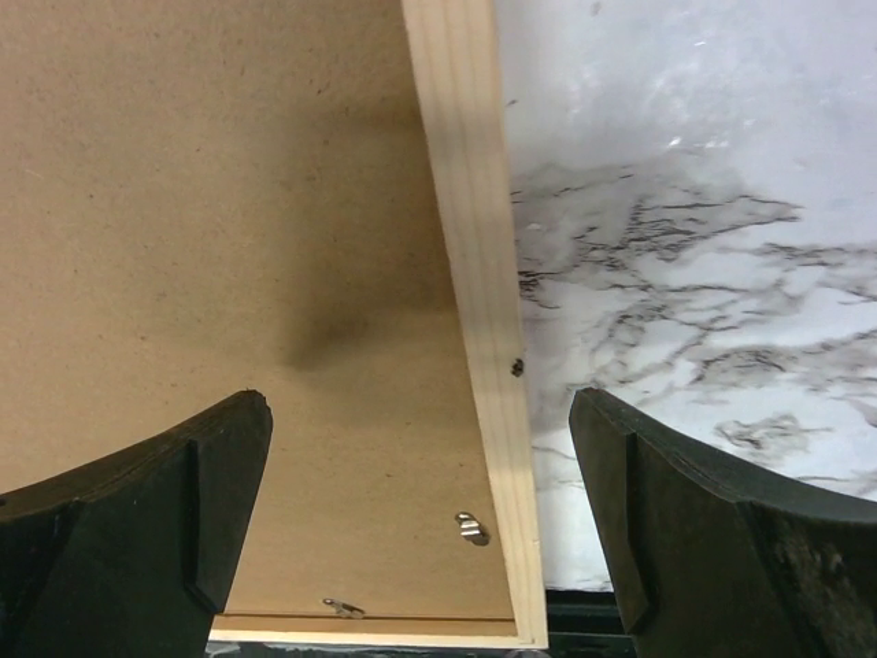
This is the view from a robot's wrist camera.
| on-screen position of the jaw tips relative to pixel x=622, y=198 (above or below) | Below. |
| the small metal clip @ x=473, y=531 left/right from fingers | 1.9 cm right. |
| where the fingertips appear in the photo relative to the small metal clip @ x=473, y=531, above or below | Above. |
